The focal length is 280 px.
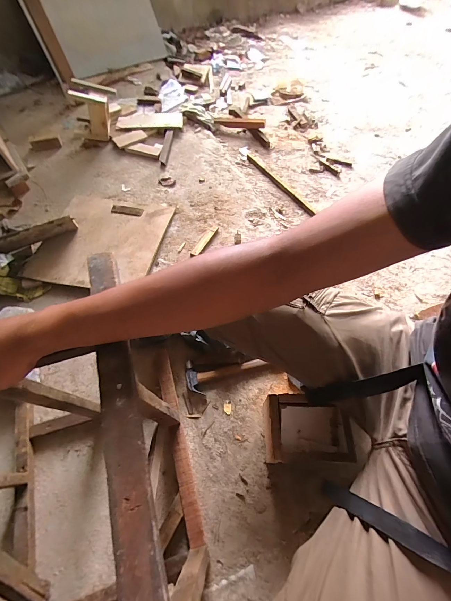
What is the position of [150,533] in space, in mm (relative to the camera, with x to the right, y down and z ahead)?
(-63, 197, 234)

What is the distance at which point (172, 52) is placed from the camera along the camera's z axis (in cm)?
155.3

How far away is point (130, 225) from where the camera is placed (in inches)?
36.37

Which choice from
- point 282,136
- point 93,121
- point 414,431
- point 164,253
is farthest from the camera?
point 282,136

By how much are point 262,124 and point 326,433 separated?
127.4 cm

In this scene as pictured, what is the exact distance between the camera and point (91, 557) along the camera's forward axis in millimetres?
522

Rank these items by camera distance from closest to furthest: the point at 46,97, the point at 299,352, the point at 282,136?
the point at 299,352 < the point at 282,136 < the point at 46,97

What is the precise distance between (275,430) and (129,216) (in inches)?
31.39

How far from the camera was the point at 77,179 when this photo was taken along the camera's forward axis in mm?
1041

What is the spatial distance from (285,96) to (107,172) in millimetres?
977

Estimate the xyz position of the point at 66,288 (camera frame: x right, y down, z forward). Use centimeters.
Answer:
(-46.3, -3.5, 80.8)

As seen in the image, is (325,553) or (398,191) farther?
(325,553)

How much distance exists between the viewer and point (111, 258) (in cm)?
36.4

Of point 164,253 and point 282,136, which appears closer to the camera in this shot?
point 164,253

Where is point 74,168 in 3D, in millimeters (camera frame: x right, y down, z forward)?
(-586, -512, 1074)

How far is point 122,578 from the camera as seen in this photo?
0.218m

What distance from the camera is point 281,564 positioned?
1.692ft

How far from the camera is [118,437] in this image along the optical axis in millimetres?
262

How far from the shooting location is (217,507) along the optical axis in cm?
55.8

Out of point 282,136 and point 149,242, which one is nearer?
point 149,242

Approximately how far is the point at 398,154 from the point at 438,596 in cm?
141.4

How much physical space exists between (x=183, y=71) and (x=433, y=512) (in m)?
1.913

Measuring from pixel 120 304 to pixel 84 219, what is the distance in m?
0.815
